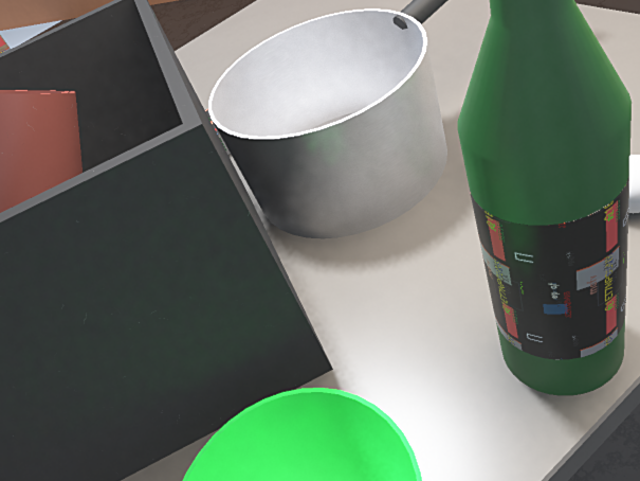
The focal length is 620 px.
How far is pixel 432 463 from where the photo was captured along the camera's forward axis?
0.377 metres

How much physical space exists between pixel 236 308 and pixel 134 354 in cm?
6.7

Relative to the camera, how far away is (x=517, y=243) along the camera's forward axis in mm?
299

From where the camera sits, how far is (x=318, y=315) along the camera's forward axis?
49.2cm

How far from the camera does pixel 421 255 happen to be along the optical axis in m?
0.502

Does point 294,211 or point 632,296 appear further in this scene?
point 294,211

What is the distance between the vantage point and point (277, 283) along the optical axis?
0.384m

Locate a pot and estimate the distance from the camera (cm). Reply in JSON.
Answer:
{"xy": [326, 87], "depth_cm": 65.9}

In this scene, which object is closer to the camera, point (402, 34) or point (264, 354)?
point (264, 354)

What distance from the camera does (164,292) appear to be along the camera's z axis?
1.175 feet

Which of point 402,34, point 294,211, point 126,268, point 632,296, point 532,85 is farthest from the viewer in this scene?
point 402,34

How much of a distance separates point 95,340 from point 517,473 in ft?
0.847

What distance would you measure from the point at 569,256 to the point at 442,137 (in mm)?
285

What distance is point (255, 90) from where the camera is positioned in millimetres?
623

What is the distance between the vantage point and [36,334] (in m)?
0.345

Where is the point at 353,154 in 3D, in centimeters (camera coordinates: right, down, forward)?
(2.7, -6.8, 48.6)

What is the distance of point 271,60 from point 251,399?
0.348 metres

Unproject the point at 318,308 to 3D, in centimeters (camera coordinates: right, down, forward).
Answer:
(-0.1, 5.5, 49.6)
